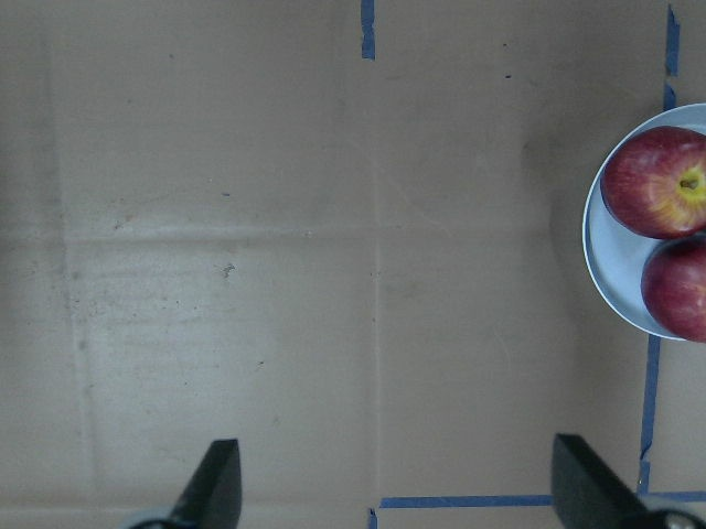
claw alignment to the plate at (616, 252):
right by 19.4 centimetres / up by 4.5 centimetres
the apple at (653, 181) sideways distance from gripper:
right by 18.6 centimetres
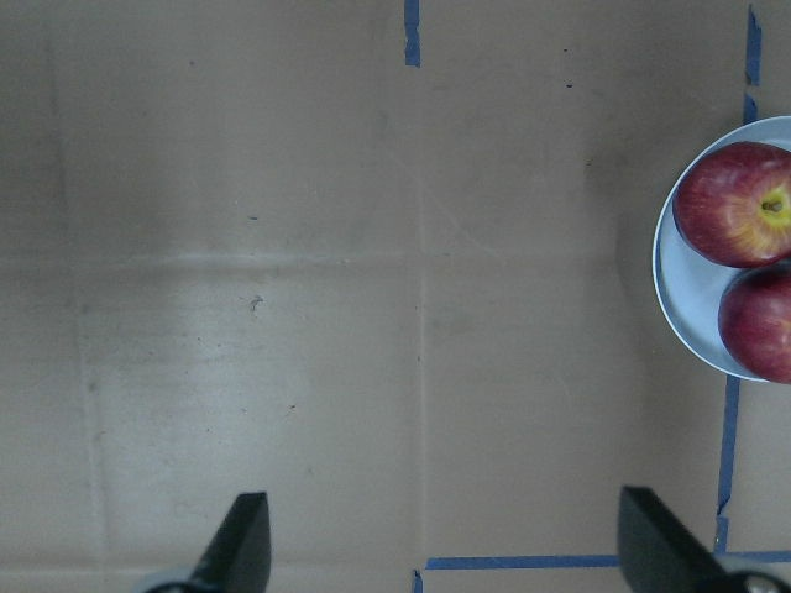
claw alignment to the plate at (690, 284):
right by 19.4 centimetres / up by 4.4 centimetres
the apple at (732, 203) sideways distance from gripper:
right by 18.6 centimetres
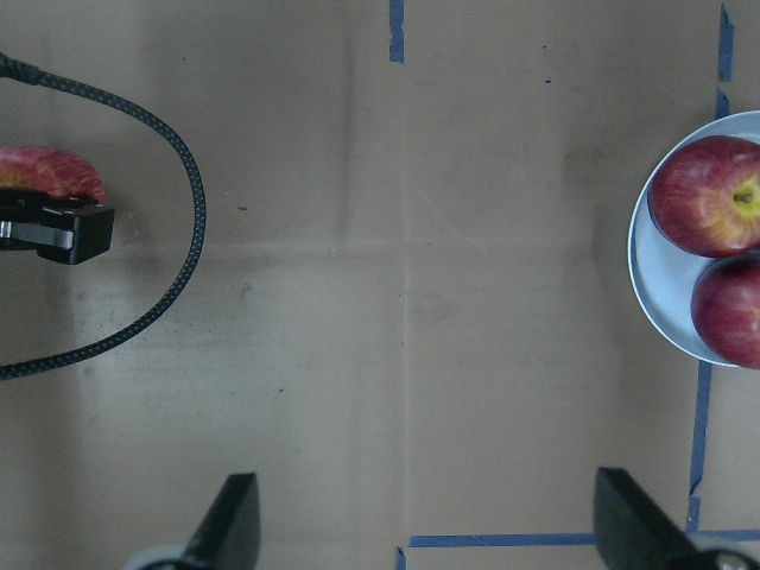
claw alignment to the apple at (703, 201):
right by 18.5 centimetres / up by 9.3 centimetres
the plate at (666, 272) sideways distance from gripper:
right by 19.6 centimetres
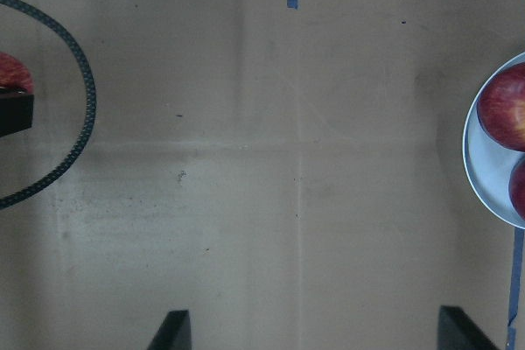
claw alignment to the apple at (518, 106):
right by 18.5 centimetres / up by 9.6 centimetres
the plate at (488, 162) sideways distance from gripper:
right by 19.4 centimetres
